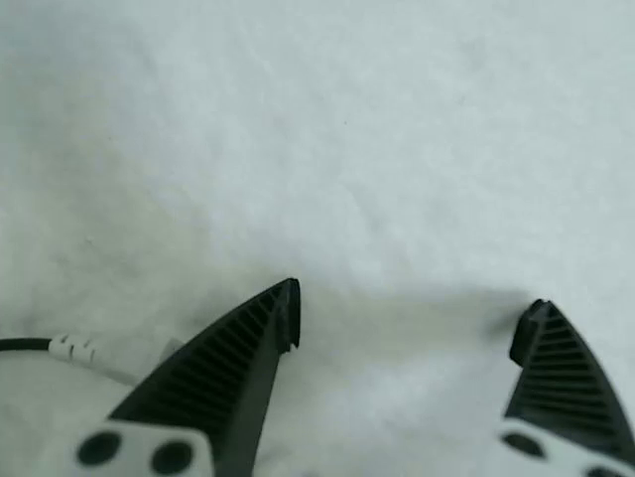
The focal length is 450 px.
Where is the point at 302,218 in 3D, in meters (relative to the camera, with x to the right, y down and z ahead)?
(-0.007, -0.006, 0.128)

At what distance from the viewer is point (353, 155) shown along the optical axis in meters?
0.124

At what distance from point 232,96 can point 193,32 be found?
0.019 metres

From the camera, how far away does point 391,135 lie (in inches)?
4.79

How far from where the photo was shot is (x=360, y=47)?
11.8cm

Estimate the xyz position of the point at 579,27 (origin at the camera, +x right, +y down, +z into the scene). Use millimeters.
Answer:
(65, -54, 114)

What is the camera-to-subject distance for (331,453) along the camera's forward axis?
0.458 feet

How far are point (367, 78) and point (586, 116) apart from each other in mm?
58

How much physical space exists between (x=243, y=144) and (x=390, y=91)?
43 millimetres

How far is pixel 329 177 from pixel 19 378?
119 mm

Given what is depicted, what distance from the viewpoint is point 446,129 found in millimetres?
120

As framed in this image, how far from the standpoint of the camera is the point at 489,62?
116mm

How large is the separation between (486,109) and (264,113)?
0.060 metres

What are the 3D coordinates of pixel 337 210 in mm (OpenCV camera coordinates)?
(4, -8, 127)

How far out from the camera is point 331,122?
12.2cm

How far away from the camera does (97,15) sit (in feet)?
0.401

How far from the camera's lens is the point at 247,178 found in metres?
0.127
